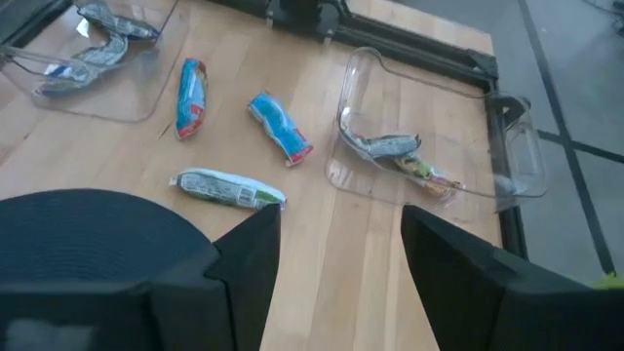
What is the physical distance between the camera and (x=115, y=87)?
1.405 ft

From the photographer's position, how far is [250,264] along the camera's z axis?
75 millimetres

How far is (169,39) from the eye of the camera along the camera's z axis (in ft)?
1.63

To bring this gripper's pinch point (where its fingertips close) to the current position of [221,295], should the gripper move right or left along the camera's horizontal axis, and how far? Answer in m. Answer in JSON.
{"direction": "left", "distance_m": 0.027}

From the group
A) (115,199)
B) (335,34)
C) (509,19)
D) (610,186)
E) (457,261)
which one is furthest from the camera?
(509,19)

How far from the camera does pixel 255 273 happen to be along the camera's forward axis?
7.9cm

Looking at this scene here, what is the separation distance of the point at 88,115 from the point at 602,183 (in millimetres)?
2393

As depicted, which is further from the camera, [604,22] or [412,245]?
[604,22]

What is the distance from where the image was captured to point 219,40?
0.52 m

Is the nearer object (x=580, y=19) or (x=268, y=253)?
(x=268, y=253)

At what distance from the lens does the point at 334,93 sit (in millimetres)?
513

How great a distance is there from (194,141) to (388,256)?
0.942ft

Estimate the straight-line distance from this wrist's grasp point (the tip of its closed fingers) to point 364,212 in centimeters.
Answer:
31.2

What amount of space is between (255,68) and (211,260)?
47.8cm

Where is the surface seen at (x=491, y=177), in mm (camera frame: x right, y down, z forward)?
(284, 5, 493)

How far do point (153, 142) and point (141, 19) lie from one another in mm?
245

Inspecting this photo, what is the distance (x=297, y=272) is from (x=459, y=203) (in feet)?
0.83

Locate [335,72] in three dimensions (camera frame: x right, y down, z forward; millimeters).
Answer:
(43, -173, 538)

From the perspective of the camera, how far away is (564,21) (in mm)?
2742

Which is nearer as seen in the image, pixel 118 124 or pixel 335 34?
pixel 118 124

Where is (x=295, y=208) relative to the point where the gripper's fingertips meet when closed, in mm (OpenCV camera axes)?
(-29, 23, 287)

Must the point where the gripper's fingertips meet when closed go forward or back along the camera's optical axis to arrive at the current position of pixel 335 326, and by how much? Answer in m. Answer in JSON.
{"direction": "forward", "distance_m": 0.226}

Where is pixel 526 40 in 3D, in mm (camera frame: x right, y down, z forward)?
(1696, -1052, 2458)

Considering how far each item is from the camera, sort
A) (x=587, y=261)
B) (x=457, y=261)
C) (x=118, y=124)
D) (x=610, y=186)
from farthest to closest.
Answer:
(x=610, y=186) → (x=587, y=261) → (x=118, y=124) → (x=457, y=261)

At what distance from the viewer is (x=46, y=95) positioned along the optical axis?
0.39m

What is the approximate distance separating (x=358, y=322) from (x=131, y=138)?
0.35 metres

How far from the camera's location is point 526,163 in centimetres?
41.3
